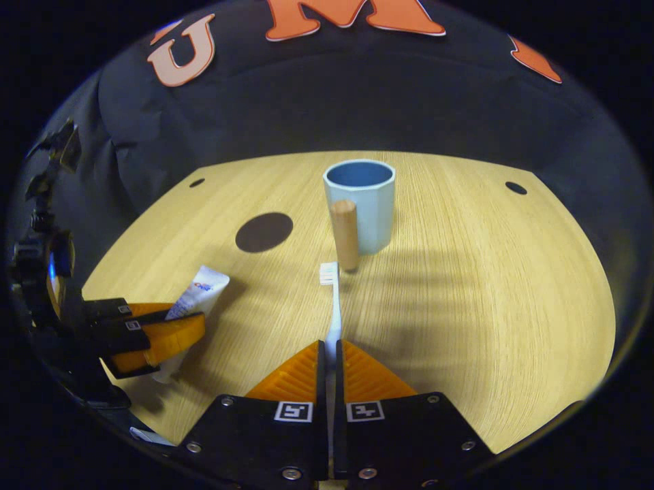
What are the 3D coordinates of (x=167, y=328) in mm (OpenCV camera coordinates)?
(-137, 80, 138)

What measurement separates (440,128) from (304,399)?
55.2 cm

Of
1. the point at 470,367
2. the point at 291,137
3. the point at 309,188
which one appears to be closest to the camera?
the point at 470,367

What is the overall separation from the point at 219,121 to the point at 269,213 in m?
0.414

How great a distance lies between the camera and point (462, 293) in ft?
0.670

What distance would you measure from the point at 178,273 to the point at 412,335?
0.346m

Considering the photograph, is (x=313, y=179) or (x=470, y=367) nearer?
(x=470, y=367)

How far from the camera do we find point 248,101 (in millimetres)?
412

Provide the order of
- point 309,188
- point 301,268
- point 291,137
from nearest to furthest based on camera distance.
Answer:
1. point 301,268
2. point 309,188
3. point 291,137

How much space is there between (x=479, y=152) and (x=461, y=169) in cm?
8.5

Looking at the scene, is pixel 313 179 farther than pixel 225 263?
Yes

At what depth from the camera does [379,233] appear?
0.783 ft

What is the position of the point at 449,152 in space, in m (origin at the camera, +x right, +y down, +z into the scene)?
(0.299, -0.259, 0.431)

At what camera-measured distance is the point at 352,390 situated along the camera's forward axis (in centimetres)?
8.1

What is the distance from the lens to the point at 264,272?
272mm

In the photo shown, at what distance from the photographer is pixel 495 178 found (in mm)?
369

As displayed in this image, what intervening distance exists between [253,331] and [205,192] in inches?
18.19

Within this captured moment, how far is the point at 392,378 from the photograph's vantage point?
0.089 metres

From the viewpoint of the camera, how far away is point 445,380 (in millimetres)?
141

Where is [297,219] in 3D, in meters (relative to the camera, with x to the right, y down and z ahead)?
(-0.047, -0.046, 0.342)

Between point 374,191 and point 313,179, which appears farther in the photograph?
point 313,179

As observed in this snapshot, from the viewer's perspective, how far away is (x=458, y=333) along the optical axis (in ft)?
0.567

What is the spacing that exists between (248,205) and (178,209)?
0.799ft
